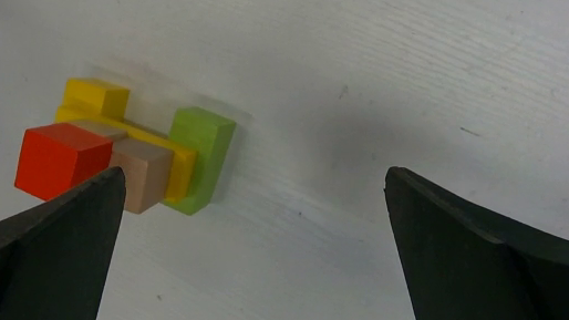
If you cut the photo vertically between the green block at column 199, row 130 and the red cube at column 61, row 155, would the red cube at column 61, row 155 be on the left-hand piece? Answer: yes
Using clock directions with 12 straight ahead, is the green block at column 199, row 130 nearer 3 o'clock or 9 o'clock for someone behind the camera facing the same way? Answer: 9 o'clock
